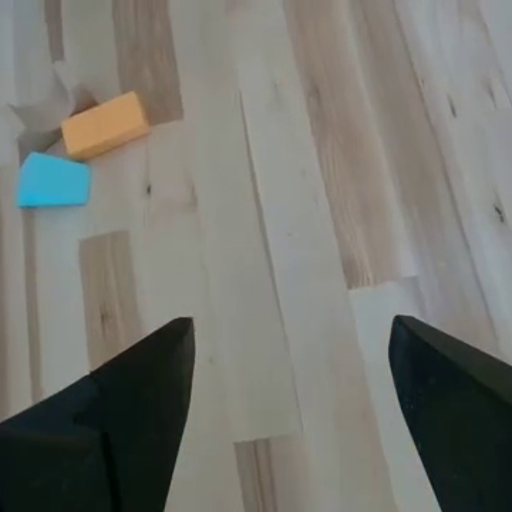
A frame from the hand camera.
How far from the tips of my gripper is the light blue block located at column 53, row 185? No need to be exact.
27 cm

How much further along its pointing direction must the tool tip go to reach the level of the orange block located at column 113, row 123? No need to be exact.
25 cm

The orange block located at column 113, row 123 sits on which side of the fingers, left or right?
left

